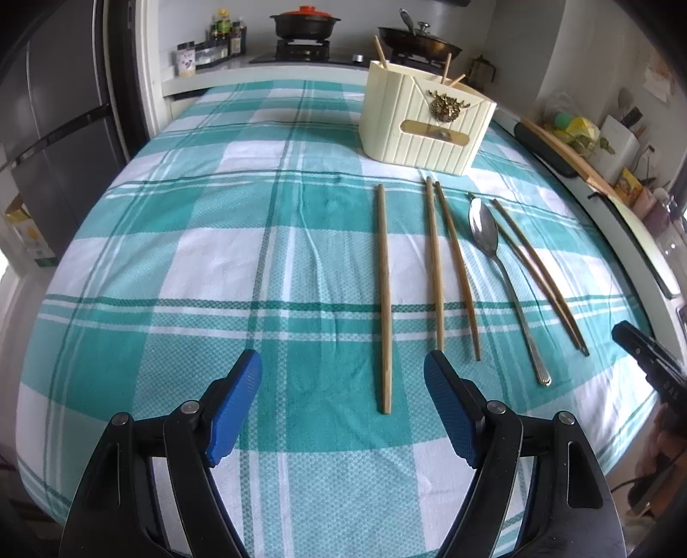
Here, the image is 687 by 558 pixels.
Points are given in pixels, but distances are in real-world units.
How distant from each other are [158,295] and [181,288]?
2.1cm

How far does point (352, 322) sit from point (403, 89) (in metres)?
0.263

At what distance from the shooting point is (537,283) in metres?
0.232

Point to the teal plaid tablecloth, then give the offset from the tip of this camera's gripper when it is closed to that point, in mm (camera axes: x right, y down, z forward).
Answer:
(214, 240), offset (-110, -73, 78)

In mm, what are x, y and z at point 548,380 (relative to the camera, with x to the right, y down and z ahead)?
(176, 81, 164)

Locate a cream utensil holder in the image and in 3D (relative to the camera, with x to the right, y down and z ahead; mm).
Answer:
(422,122), at (99, -199, 271)

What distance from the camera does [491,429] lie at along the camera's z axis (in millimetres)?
63

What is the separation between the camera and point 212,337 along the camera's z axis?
160 mm

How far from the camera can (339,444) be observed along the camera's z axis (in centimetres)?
13.1

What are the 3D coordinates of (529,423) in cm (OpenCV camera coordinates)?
(6.2, 4.6, 6.2)

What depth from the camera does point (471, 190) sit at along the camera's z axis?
320 millimetres

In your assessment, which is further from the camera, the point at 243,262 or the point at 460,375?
the point at 243,262

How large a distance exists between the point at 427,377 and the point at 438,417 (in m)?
0.060

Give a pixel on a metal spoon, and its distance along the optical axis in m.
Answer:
(484, 235), 0.245 m

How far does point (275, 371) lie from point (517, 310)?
212mm

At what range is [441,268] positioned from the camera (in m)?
0.222

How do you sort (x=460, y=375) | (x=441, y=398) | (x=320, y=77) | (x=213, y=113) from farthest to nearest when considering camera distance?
(x=320, y=77) → (x=213, y=113) → (x=460, y=375) → (x=441, y=398)

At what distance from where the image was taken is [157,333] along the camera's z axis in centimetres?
15.3

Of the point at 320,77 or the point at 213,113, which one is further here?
the point at 320,77

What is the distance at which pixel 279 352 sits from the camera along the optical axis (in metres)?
0.161

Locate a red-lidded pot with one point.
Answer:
[308, 23]
